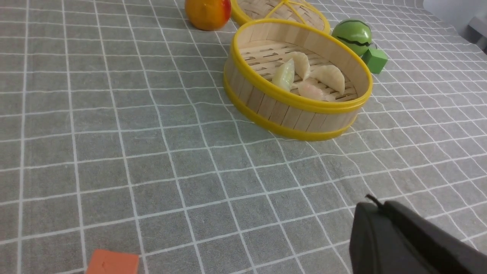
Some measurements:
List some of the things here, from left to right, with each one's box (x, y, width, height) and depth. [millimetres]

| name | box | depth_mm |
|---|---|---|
| bamboo steamer basket | [223, 19, 150, 122] | 595 |
| dumpling | [272, 59, 23, 32] | 510 |
| dumpling | [282, 51, 28, 30] | 550 |
| dumpling | [293, 81, 32, 20] | 520 |
| dumpling | [309, 65, 36, 30] | 543 |
| green round fruit | [331, 19, 41, 37] | 634 |
| green block | [361, 48, 27, 26] | 651 |

